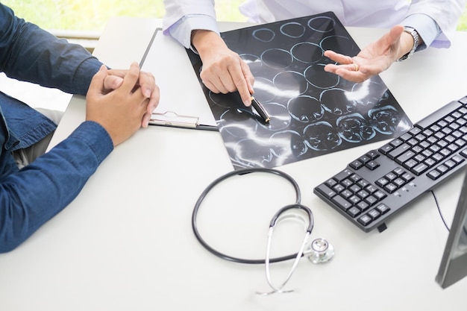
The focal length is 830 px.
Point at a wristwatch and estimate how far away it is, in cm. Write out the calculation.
Pixel: (415, 43)
Edge pixels: (406, 59), (414, 28)
Size in the image = √((414 − 406)² + (59 − 28)²) = 32 px
True size ≈ 6.3 cm
Depth = focal length × true size / size in the image = 830 × 6.3 / 32 = 163.4 cm
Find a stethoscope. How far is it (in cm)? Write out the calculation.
Pixel: (283, 214)
Edge pixels: (204, 192), (326, 262)
Size in the image = √((326 − 204)² + (262 − 192)²) = 141 px
True size ≈ 22.3 cm
Depth = focal length × true size / size in the image = 830 × 22.3 / 141 = 131.3 cm
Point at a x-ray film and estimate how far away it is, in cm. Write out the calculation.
Pixel: (299, 97)
Edge pixels: (201, 83), (404, 112)
Size in the image = √((404 − 201)² + (112 − 83)²) = 205 px
True size ≈ 39.0 cm
Depth = focal length × true size / size in the image = 830 × 39.0 / 205 = 157.9 cm
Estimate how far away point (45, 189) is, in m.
1.384
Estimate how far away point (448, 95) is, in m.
1.600
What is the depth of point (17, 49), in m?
1.682
